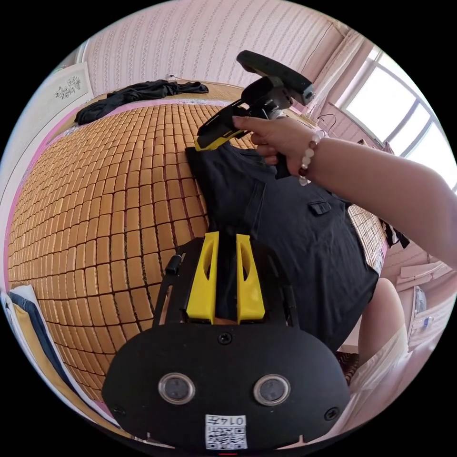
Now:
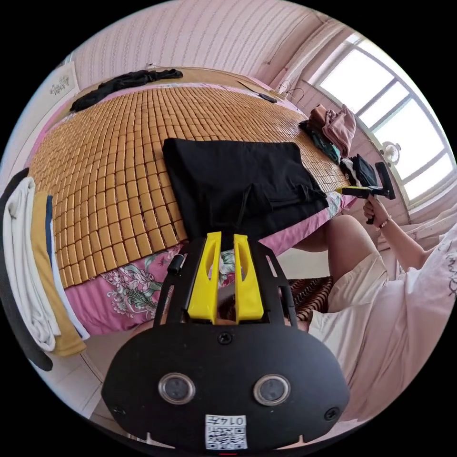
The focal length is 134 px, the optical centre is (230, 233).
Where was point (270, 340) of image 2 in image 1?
on the gripper
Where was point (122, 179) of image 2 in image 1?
[128, 309]
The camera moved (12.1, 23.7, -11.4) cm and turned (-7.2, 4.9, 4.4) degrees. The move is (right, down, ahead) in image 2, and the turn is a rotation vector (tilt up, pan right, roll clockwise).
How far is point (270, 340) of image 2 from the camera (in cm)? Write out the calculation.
In image 1: it moves with the camera, so can't triangulate
Estimated depth ≈ 4.4 cm
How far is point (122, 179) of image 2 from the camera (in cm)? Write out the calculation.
In image 1: (128, 309)
Lens distortion: too large to triangulate
Estimated depth ≈ 25.5 cm
